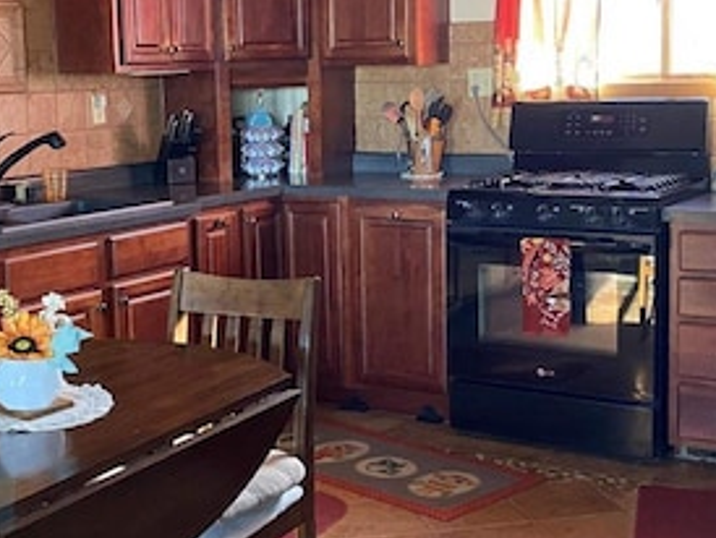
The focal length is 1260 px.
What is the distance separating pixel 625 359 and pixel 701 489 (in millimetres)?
501

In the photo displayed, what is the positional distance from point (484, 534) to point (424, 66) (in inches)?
85.1

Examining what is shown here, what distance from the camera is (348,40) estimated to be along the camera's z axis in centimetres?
502

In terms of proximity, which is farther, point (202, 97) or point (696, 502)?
point (202, 97)

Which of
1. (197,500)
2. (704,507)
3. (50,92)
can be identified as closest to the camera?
(197,500)

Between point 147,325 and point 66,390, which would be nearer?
point 66,390

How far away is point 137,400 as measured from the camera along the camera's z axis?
2.41 meters

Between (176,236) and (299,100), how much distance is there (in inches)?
45.7

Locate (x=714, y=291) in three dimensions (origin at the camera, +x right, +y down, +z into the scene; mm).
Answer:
(1155, 70, 4145)

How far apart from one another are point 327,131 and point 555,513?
202 cm

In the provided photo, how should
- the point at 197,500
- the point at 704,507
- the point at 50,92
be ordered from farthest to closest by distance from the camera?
the point at 50,92, the point at 704,507, the point at 197,500

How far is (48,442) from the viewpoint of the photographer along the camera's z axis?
7.03 feet

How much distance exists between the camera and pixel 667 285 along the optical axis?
13.8 feet

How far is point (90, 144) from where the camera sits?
16.1 feet

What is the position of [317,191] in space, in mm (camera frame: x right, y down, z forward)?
(-158, -299, 4850)

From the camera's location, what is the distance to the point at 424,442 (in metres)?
4.54

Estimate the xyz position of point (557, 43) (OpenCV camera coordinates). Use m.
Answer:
(0.77, -0.87, 4.87)

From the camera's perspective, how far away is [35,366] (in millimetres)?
2294

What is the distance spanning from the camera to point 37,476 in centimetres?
197

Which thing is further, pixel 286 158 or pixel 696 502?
pixel 286 158

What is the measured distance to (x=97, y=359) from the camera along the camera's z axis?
2.75m

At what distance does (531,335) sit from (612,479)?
1.93 ft

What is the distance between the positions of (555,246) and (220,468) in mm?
2284
